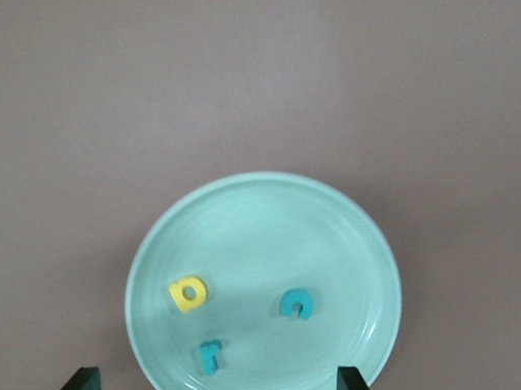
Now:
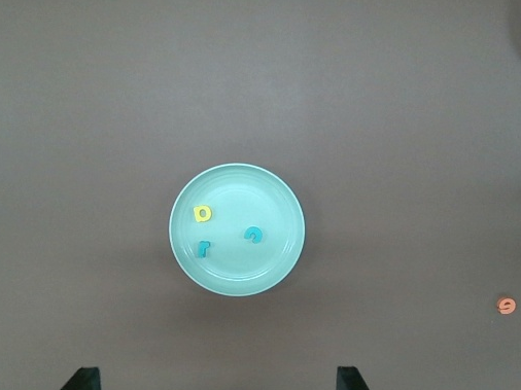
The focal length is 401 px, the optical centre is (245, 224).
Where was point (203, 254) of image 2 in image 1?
[212, 367]
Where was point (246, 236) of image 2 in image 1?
[284, 310]
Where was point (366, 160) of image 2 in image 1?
[474, 104]
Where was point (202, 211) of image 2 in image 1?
[187, 290]
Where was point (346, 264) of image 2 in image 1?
[482, 310]
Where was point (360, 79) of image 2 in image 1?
out of view
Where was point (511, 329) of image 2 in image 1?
out of view
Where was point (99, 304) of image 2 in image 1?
out of view
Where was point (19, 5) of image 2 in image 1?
out of view
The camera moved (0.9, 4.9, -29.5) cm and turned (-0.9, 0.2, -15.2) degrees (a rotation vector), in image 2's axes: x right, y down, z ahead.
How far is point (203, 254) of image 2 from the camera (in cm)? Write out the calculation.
In image 1: (212, 367)
Lens distortion: small
Corrected for the turn = (212, 367) rotated by (0.9, -0.2, 15.2) degrees = (175, 346)
Shift in y = 346 - 254 = 92 px
Pixels from centre = 346 - 224 = 122 px
Depth = (focal length · move down - pixels from centre · move ahead) / shift = (401 · 4.9 - 122 · (-29.5)) / 92 = (1964.9 - (-3599)) / 92 = 5563.9 / 92 = 60.5 cm
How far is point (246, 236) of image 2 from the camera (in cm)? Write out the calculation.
In image 1: (284, 310)
Lens distortion: small
Corrected for the turn = (284, 310) rotated by (0.9, -0.2, 15.2) degrees = (259, 310)
Shift in y = 310 - 236 = 74 px
Pixels from centre = 310 - 224 = 86 px
Depth = (focal length · move down - pixels from centre · move ahead) / shift = (401 · 4.9 - 86 · (-29.5)) / 74 = (1964.9 - (-2537)) / 74 = 4501.9 / 74 = 60.8 cm
